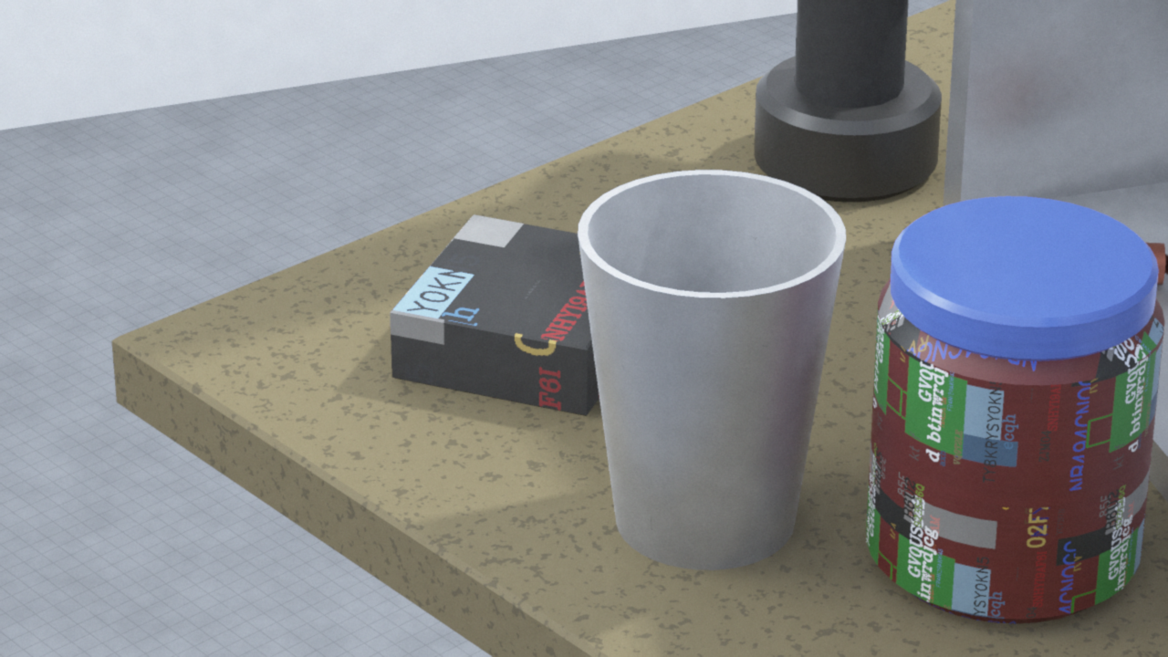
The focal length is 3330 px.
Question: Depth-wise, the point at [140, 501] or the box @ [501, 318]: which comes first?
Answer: The box @ [501, 318]

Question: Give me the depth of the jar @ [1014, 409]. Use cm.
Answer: 99.9 cm

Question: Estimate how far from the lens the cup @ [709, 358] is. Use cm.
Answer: 102.0 cm

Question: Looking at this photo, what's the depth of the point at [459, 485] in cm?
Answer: 111.4 cm

